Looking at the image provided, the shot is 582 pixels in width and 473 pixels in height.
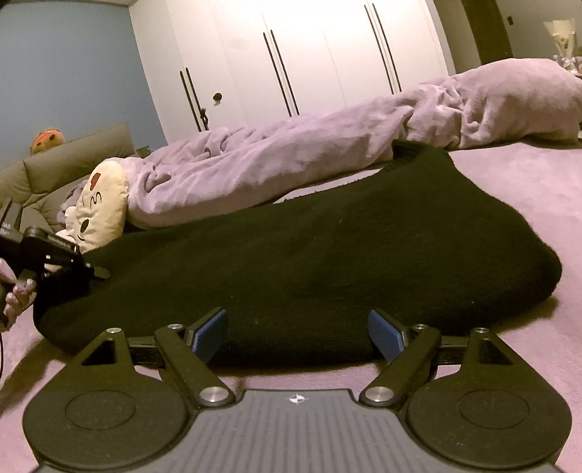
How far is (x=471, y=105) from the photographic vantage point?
0.432 m

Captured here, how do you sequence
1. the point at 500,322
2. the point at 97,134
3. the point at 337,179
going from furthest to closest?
the point at 97,134, the point at 337,179, the point at 500,322

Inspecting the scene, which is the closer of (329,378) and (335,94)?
(329,378)

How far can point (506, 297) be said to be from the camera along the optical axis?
119 mm

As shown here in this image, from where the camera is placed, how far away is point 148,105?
84.18 inches

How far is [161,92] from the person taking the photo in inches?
84.11

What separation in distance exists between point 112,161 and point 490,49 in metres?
3.704

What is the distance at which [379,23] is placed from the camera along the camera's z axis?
1501 mm

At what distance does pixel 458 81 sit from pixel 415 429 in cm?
66.0

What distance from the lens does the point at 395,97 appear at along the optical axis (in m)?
0.512

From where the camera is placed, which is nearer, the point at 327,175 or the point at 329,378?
the point at 329,378

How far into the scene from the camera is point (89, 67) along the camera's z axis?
4.861 feet

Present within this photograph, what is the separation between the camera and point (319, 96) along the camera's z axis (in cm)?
189.3

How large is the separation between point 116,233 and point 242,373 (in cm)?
60.0

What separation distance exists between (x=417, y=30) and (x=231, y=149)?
170.6cm

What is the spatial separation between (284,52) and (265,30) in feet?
0.836

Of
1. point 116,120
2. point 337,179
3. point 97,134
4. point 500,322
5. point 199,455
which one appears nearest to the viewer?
point 199,455

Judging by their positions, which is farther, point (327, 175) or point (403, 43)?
point (403, 43)

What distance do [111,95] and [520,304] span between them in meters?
2.582

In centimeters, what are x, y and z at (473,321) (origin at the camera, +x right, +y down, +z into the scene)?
(10.1, 4.6, 12.6)

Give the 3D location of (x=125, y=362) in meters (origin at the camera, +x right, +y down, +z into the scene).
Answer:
(-0.047, 0.035, 0.062)

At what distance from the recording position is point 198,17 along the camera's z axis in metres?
1.727

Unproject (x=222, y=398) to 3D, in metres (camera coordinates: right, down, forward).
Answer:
(-0.016, 0.036, 0.054)
